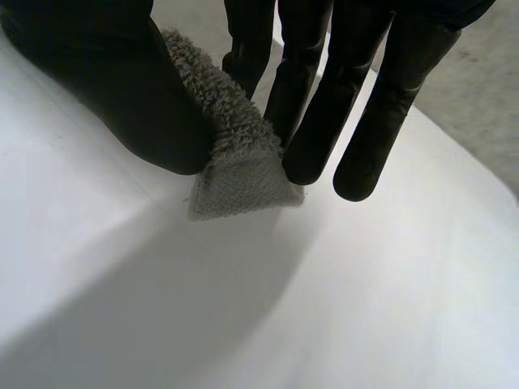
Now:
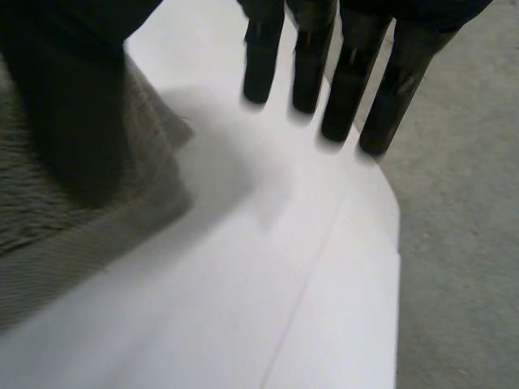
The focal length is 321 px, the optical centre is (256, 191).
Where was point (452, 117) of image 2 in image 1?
out of view
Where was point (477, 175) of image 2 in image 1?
out of view
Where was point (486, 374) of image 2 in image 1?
out of view
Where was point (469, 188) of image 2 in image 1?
out of view
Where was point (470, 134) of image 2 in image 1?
out of view
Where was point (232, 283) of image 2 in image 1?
[390, 279]
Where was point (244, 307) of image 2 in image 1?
[403, 294]
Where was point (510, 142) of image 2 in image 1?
out of view
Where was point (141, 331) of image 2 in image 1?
[351, 309]
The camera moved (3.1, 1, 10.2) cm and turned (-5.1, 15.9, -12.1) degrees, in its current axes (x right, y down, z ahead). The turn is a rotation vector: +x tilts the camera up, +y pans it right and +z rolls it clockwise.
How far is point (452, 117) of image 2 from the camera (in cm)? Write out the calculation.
Match in image 1: out of view, so can't triangulate
Depth ~ 48.1 cm
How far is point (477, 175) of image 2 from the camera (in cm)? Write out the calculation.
Match in image 1: out of view, so can't triangulate
Depth ~ 49.9 cm
